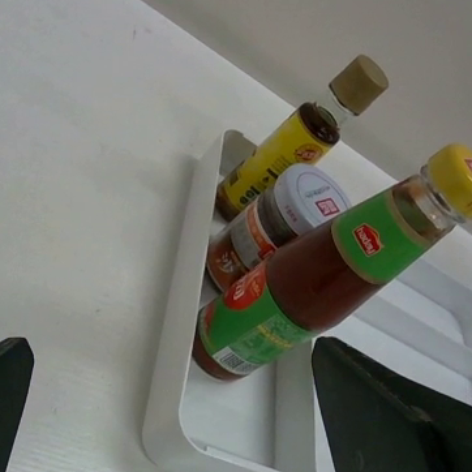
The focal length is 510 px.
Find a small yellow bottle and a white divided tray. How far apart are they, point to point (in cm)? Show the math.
Small yellow bottle: at (307, 134), depth ≈ 34.5 cm
White divided tray: at (245, 436), depth ≈ 32.4 cm
Gap across the image ≈ 20.4 cm
Depth gap = 34.5 - 32.4 = 2.1 cm
Distance = √(gap across the image² + depth gap²) = √(20.4² + 2.1²) = 20.5 cm
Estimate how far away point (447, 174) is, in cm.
20.8
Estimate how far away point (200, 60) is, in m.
0.524
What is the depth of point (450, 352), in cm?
48.2
